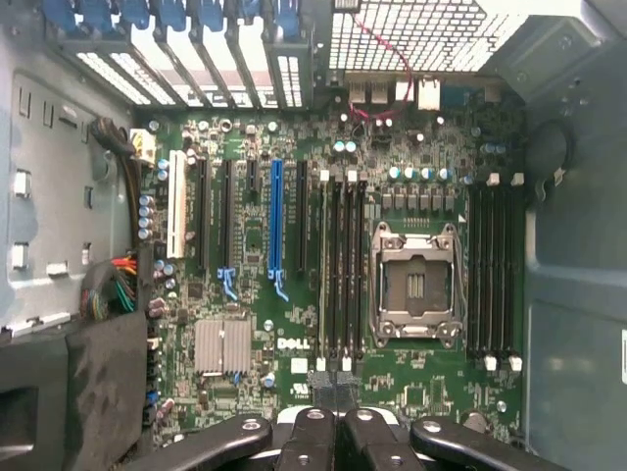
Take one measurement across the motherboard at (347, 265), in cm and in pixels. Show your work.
True span ≈ 30.4 cm
Endpoints: (154, 268), (522, 264)
Span in pixels = √((522 − 154)² + (268 − 264)²) = 368 px
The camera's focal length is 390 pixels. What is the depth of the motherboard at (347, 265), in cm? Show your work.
Distance = focal length × true span / span in pixels = 390 × 30.4 / 368 = 32.2 cm
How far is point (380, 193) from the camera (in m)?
0.322
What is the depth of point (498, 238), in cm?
31.9
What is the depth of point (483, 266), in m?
0.318
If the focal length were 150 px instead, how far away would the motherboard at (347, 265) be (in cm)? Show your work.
Distance = focal length × true span / span in pixels = 150 × 30.4 / 368 = 12.4 cm
